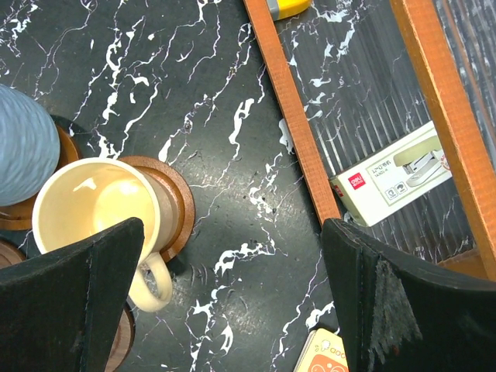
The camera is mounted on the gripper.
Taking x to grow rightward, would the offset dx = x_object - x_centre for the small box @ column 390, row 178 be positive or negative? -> Positive.
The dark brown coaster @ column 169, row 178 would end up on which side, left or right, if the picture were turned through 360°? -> Left.
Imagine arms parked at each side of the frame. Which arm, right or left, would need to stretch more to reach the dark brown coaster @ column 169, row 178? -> Right.
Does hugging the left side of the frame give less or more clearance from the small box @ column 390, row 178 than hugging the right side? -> More.
